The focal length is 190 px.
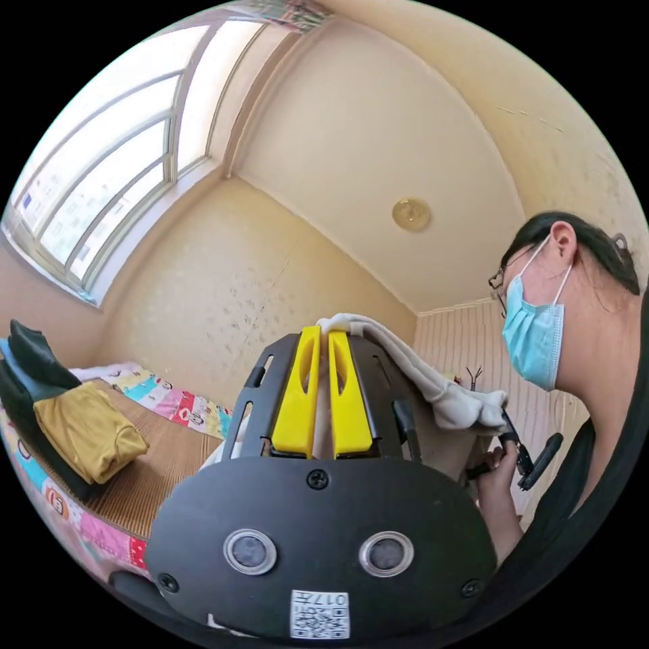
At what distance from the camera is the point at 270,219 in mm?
2006

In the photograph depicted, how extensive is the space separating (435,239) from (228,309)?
7.902 ft

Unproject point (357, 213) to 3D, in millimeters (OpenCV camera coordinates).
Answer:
(348, -1352, 1934)

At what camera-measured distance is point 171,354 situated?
4.620ft

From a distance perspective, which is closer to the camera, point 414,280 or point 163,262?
point 163,262

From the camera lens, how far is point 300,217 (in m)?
2.222

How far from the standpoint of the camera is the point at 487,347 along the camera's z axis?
2.217 meters

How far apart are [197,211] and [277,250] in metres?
1.052

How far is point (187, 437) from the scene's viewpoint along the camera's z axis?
0.758 m

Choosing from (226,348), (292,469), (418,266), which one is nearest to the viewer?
(292,469)

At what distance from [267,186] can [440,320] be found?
3.359 metres

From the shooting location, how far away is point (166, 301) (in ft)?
4.606

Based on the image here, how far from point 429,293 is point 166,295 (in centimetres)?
346.7

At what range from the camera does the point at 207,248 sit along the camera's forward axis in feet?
5.360

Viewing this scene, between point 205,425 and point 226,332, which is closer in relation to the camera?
point 205,425

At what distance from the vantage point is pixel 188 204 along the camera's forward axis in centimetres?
146.6

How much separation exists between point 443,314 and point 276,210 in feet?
10.217

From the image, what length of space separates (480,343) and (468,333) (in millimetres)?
267

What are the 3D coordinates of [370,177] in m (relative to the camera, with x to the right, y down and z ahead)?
(0.420, -1.517, 1.496)

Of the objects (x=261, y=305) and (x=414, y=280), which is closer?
(x=261, y=305)

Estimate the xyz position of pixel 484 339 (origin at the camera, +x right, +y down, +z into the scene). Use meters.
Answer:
(2.359, 0.129, 2.291)

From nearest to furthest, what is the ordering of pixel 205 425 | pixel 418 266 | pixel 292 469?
pixel 292 469, pixel 205 425, pixel 418 266

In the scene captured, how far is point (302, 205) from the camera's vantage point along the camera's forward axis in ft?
6.641
